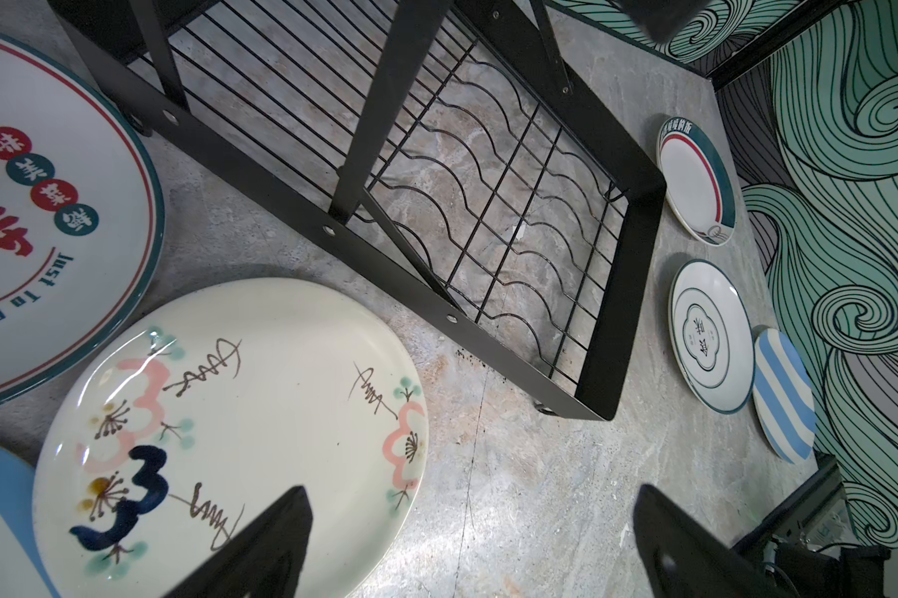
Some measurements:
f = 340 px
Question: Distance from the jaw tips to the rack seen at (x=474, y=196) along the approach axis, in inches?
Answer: 10.9 inches from the fingertips.

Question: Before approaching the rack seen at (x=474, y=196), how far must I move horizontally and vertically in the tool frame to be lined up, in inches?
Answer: Move 0.2 inches to the right and 1.2 inches up.

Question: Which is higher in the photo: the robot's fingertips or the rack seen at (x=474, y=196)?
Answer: In the photo, the rack seen at (x=474, y=196) appears higher than the robot's fingertips.

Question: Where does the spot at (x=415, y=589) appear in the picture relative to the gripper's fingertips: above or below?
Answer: In the picture, the spot at (x=415, y=589) is below the gripper's fingertips.

